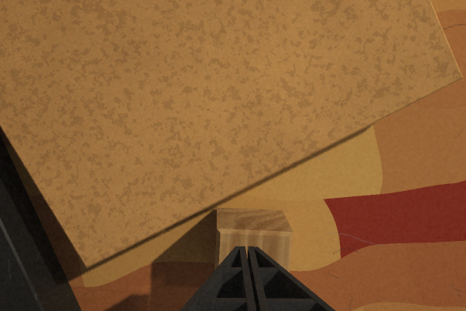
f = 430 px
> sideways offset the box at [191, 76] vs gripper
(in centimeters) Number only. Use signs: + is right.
-2.0
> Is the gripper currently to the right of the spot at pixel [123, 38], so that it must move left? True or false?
True
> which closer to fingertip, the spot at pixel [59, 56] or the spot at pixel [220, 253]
spot at pixel [220, 253]
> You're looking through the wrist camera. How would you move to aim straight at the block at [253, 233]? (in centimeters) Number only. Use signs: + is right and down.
(0.3, -0.7)
